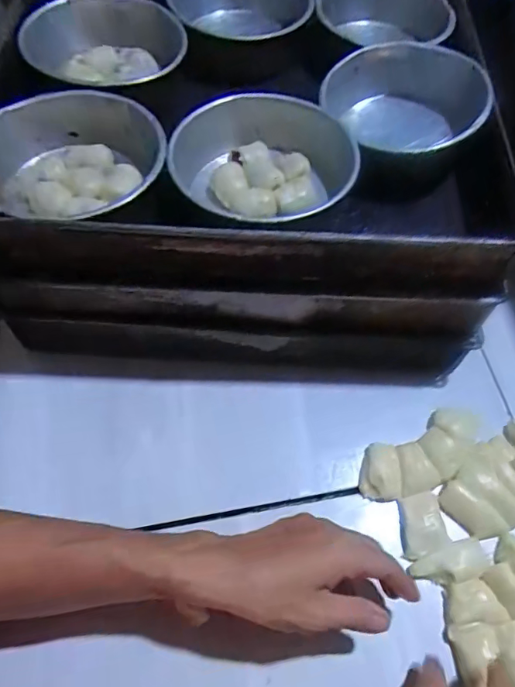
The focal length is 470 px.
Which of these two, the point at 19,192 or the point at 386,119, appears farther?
the point at 386,119

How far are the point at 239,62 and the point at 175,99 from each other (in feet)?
0.289

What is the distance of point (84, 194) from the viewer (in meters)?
0.427

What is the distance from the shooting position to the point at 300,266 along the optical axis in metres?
0.388

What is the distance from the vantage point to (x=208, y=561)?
30.3 cm

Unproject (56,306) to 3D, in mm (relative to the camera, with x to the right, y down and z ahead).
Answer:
(-173, -31, 428)

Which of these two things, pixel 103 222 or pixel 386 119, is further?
pixel 386 119

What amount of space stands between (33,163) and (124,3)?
213mm

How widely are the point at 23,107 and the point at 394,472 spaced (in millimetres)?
462

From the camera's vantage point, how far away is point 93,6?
0.527 m

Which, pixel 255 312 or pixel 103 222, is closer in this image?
pixel 103 222

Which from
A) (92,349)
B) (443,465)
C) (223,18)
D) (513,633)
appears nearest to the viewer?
(513,633)

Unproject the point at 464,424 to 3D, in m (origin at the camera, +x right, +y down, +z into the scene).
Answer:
(0.197, 0.077, 0.436)

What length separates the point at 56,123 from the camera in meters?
0.465

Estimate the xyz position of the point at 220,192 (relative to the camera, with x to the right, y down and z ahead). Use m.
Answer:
(-0.033, -0.137, 0.445)

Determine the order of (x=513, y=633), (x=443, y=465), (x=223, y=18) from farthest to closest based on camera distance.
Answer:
1. (x=223, y=18)
2. (x=443, y=465)
3. (x=513, y=633)

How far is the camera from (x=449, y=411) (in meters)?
0.441

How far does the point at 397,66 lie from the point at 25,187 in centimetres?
38.0

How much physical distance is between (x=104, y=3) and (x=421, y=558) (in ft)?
2.050

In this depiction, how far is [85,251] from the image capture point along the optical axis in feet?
1.250

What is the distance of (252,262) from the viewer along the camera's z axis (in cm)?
38.7

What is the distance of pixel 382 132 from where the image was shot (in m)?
0.505

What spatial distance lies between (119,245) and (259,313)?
126 mm
